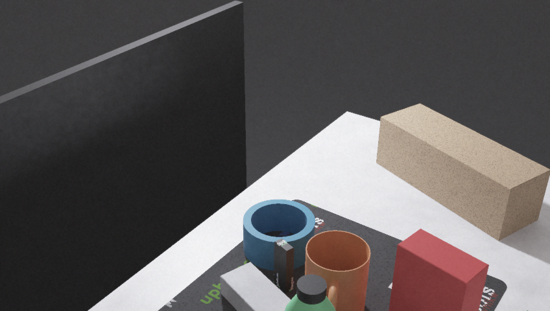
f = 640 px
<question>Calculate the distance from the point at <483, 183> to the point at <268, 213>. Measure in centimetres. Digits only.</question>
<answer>30.5</answer>
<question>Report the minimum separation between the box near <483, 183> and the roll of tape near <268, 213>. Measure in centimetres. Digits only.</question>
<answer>21.7</answer>
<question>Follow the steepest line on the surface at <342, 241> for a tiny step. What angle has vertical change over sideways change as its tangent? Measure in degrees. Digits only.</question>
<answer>90</answer>
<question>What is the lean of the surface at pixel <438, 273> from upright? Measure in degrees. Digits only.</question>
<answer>0</answer>
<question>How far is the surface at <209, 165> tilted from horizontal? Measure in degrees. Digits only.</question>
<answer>90</answer>
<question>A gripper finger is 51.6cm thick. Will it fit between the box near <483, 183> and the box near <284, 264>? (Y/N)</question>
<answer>N.</answer>
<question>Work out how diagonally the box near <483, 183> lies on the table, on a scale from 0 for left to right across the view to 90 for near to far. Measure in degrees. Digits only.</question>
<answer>56</answer>
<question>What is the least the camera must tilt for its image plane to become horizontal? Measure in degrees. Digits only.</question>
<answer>59</answer>
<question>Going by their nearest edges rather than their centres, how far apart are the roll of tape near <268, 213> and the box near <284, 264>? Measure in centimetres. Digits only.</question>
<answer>1.7</answer>
